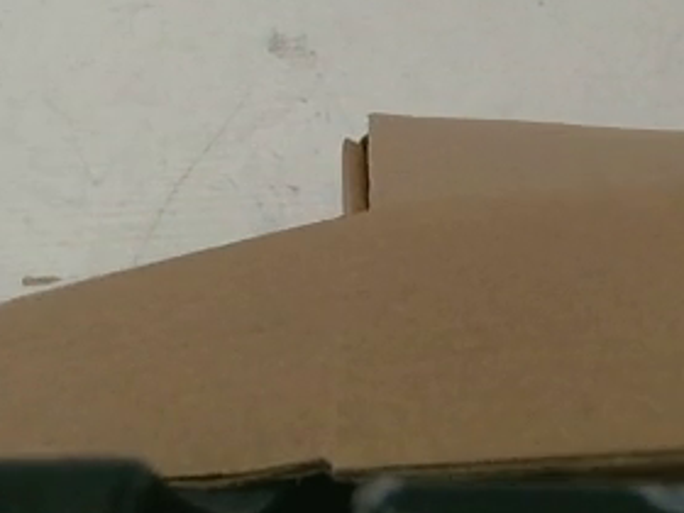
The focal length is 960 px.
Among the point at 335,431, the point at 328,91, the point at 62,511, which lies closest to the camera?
the point at 62,511

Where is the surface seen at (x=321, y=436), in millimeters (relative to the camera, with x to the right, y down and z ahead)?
(-2, 15, 85)

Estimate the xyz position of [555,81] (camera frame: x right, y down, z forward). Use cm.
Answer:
(8.4, -6.9, 37.1)

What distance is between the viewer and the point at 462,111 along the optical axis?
36.2cm

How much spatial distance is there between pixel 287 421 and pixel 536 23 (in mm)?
328

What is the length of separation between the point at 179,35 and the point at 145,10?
0.063ft

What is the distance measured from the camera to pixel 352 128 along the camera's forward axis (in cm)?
35.8

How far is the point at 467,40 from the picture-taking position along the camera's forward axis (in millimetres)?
380

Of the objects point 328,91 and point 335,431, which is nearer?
point 335,431

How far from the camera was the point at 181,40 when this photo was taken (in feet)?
1.232

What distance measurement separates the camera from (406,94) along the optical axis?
0.366m

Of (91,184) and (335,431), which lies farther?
(91,184)

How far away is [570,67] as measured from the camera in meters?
0.375

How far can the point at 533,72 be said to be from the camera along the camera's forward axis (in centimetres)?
37.3

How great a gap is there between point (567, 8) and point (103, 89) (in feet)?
0.622

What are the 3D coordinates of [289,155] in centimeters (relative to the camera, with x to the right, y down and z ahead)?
(-1.9, -3.7, 35.2)

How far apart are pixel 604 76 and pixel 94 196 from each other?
7.86 inches

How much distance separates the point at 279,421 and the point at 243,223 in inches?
9.90

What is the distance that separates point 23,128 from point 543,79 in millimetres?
197

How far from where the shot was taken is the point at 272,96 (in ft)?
1.193

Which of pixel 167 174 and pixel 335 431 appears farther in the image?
pixel 167 174

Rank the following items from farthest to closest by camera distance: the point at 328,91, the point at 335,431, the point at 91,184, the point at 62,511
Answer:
the point at 328,91
the point at 91,184
the point at 335,431
the point at 62,511

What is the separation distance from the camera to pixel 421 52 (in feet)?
1.235
